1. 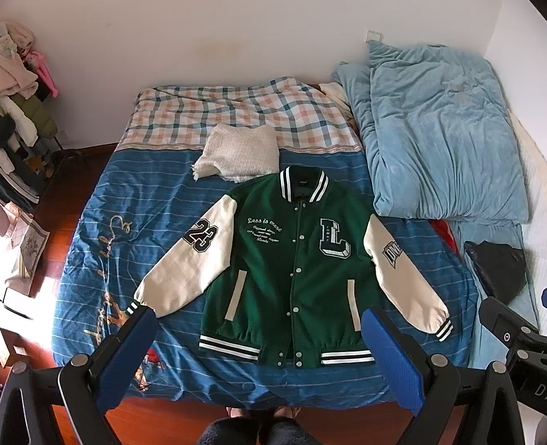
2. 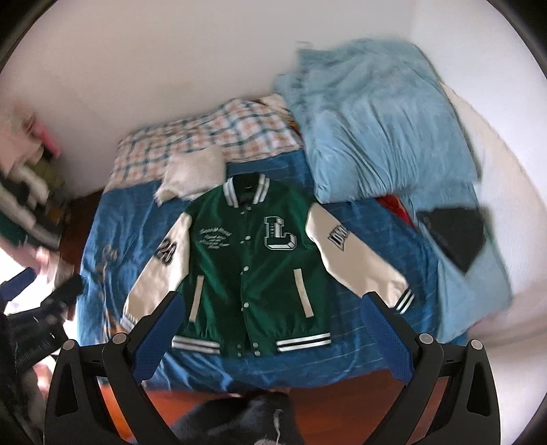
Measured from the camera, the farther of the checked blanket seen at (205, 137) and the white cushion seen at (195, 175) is the checked blanket.
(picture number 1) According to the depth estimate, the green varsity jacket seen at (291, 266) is 774 millimeters from the camera.
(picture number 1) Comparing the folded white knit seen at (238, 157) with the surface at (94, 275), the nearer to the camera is the surface at (94, 275).
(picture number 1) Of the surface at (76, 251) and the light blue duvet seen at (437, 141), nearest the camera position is the surface at (76, 251).
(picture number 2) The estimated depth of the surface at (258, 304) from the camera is 630 millimeters.
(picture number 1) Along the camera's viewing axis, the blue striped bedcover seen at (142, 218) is 829 millimeters out.
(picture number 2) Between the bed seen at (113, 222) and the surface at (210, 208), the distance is 539 millimeters.
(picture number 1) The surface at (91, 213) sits 794 millimeters from the camera.
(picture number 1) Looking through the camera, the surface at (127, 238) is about 784 millimeters away.
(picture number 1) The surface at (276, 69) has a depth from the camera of 1216 millimeters.
